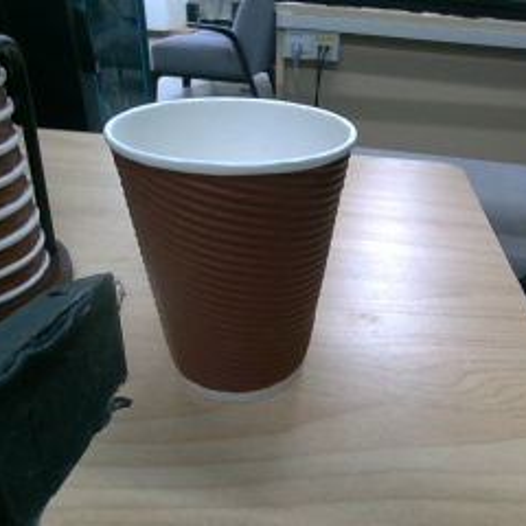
From this photo, how wide is the cup?
Answer: 0.070m
How far is the cup from me, looking through this camera?
Answer: 0.153m
How long is it, the cup?
Answer: 0.119m
